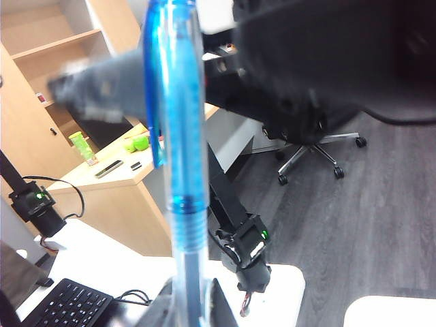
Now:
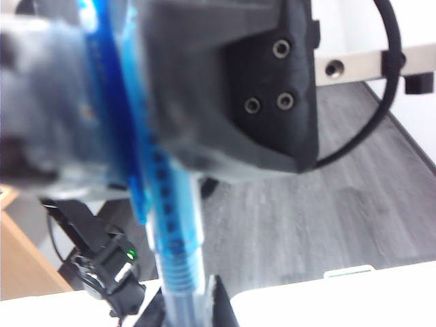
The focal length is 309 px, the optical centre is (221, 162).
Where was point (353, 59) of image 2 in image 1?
out of view
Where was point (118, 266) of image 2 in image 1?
[253, 243]
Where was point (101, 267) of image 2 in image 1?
[239, 241]
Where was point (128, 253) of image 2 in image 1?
[261, 233]
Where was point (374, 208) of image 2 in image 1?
out of view
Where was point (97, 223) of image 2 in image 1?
[238, 202]
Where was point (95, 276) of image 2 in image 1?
[233, 249]
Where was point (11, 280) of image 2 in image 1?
[140, 240]
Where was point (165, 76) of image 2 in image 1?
moved
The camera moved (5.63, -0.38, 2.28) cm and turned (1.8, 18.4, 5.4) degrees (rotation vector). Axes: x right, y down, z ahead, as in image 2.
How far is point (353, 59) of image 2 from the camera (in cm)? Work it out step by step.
Same point in image 1: out of view, so can't triangulate
Estimated depth ≈ 10.5 cm
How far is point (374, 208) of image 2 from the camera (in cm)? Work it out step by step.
Same point in image 1: out of view, so can't triangulate
Estimated depth ≈ 141.1 cm
